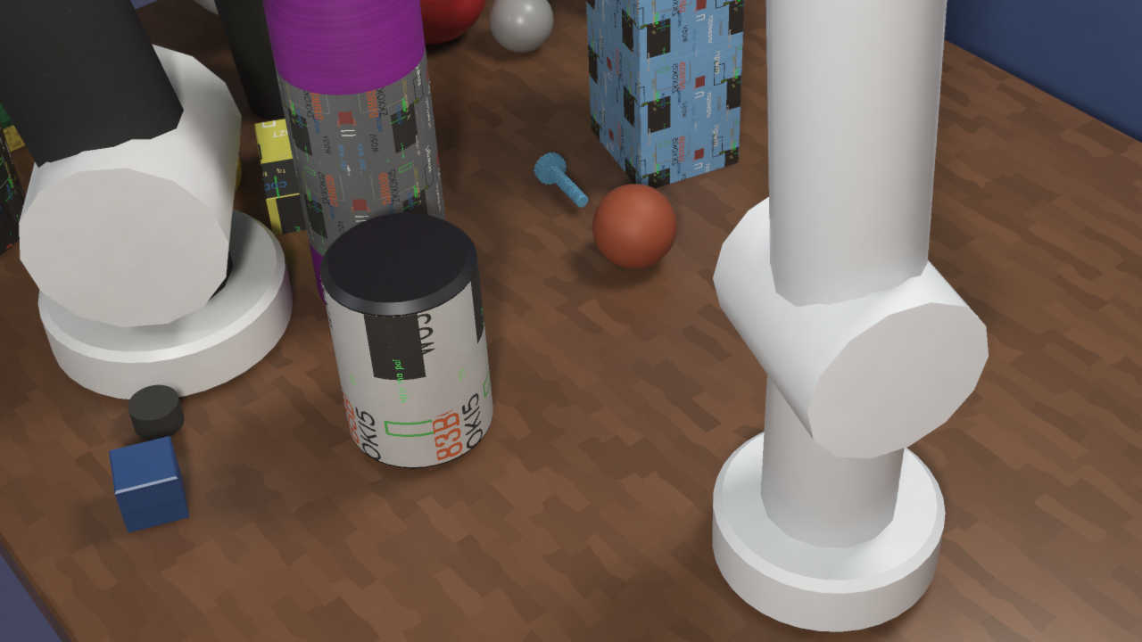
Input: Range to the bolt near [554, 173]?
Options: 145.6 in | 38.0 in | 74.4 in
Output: 38.0 in
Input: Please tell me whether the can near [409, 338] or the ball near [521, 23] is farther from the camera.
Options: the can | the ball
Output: the ball
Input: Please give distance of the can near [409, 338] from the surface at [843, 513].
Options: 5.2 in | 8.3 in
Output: 8.3 in
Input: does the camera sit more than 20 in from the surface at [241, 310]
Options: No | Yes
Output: Yes
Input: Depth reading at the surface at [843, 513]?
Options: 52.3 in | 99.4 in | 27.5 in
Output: 27.5 in
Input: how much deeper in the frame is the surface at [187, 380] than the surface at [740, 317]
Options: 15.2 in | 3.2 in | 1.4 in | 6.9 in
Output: 6.9 in
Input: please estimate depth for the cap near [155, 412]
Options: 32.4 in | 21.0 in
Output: 32.4 in
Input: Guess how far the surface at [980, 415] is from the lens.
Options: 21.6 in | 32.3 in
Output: 32.3 in
